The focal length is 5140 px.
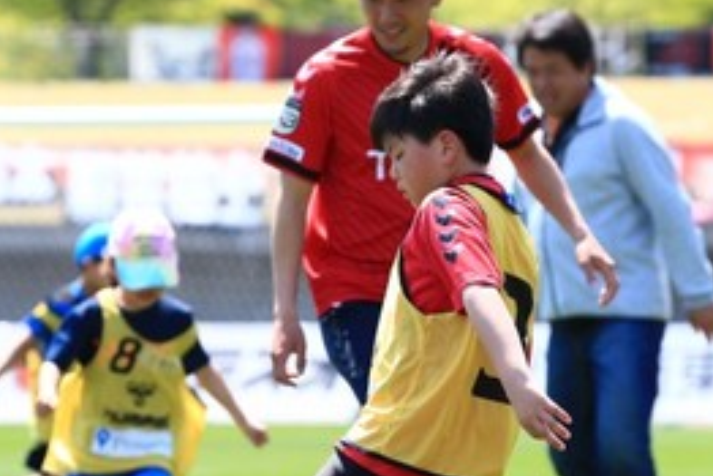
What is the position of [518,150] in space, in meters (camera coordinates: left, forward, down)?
(-0.47, 14.85, -0.25)

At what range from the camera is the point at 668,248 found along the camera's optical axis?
19714mm

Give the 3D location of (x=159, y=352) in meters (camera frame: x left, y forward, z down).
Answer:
(0.80, 20.74, 0.46)

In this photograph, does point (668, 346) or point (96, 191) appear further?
point (96, 191)

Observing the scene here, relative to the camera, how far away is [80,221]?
230 feet

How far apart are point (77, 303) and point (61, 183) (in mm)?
48385

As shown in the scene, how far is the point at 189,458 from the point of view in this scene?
69.9ft

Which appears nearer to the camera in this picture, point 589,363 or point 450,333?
point 450,333

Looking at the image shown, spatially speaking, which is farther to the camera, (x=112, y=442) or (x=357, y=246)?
(x=112, y=442)

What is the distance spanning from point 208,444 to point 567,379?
942 inches

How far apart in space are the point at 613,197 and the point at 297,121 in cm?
545

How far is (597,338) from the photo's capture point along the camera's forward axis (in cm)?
1991

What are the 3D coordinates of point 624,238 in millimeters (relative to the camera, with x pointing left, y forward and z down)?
(-1040, 19941, 0)

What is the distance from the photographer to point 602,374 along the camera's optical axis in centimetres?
1985

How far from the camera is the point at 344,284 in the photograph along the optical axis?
14.8 m

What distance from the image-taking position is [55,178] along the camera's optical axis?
71557 mm

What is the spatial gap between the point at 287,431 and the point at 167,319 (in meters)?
25.7

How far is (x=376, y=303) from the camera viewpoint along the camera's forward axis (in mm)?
14797

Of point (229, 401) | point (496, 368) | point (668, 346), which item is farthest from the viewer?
point (668, 346)

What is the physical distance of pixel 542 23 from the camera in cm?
1887

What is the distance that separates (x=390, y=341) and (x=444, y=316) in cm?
25

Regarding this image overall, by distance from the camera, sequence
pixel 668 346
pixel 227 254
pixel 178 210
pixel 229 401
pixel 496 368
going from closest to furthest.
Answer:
1. pixel 496 368
2. pixel 229 401
3. pixel 668 346
4. pixel 227 254
5. pixel 178 210

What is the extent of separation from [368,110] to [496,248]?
2.57 metres
